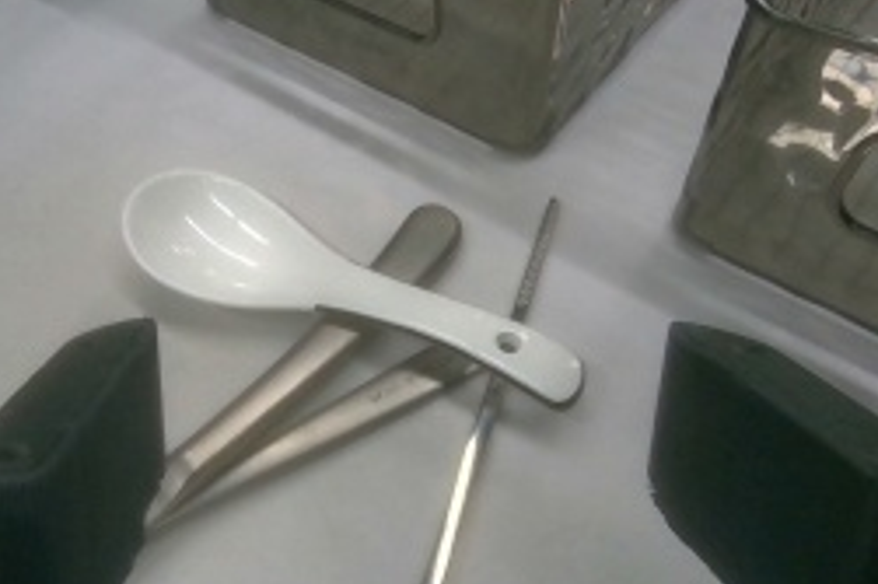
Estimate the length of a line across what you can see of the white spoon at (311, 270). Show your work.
Real size ≈ 13.1 cm
Edge pixels: (124, 208), (575, 358)
Size in pixels = sqrt((575 - 124)^2 + (358 - 208)^2) = 475 px
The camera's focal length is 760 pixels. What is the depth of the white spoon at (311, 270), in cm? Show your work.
Distance from the camera = focal length * real size / size in pixels = 760 * 13.1 / 475 = 21.0 cm
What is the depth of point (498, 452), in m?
0.190
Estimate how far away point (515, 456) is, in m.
0.189
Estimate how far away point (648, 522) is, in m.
0.177
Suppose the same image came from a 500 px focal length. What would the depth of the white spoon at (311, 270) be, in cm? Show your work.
Distance from the camera = focal length * real size / size in pixels = 500 * 13.1 / 475 = 13.8 cm
